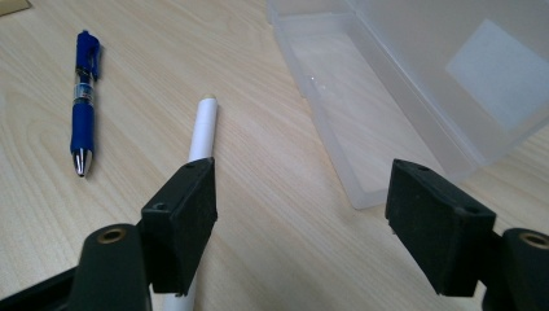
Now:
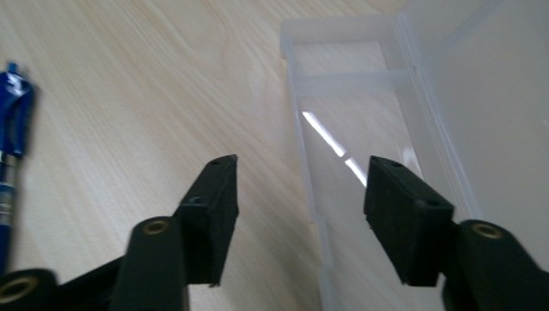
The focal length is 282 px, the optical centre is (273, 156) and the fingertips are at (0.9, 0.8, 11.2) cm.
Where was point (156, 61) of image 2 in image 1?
[182, 29]
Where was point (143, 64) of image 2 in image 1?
[174, 31]
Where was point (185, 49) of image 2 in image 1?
[202, 23]
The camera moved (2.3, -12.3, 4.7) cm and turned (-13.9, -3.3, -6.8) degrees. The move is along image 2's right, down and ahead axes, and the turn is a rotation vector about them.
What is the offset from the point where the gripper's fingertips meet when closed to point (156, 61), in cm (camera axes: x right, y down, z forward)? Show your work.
Same point in image 1: (182, 29)
Lens distortion: small
With the camera's turn undone = (182, 29) rotated by (13.9, 3.3, 6.8) degrees = (209, -73)
Parallax in y = -73 - 61 = -134 px
Pixels from centre = -73 - 156 = -229 px
Depth = (focal length * move down - pixels from centre * move ahead) / parallax = (282 * (-12.3) - (-229) * 4.7) / (-134) = (-3468.6 - (-1076.3)) / (-134) = -2392.3 / (-134) = 17.9 cm
Right of the camera = (x - centre x) * depth / focal length = (156 - 273) * 17.9 / 282 = -7.4 cm
Down from the camera = (y - centre y) * depth / focal length = (61 - 156) * 17.9 / 282 = -6.0 cm
From the fingertips = (right, down, depth) - fingertips = (-7.4, -6.0, 17.9) - (0.9, 0.8, 11.2) = (-8.3, -6.8, 6.7) cm
If I closed now, would that point be between the fingertips? no
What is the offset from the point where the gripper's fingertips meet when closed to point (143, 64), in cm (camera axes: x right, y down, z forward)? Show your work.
Same point in image 1: (174, 31)
Lens distortion: small
With the camera's turn undone = (174, 31) rotated by (13.9, 3.3, 6.8) degrees = (200, -71)
Parallax in y = -71 - 64 = -135 px
Pixels from centre = -71 - 156 = -227 px
Depth = (focal length * move down - pixels from centre * move ahead) / parallax = (282 * (-12.3) - (-227) * 4.7) / (-135) = (-3468.6 - (-1066.9)) / (-135) = -2401.7 / (-135) = 17.8 cm
Right of the camera = (x - centre x) * depth / focal length = (143 - 273) * 17.8 / 282 = -8.2 cm
Down from the camera = (y - centre y) * depth / focal length = (64 - 156) * 17.8 / 282 = -5.8 cm
From the fingertips = (right, down, depth) - fingertips = (-8.2, -5.8, 17.8) - (0.9, 0.8, 11.2) = (-9.1, -6.6, 6.6) cm
If I closed now, would that point be between the fingertips? no
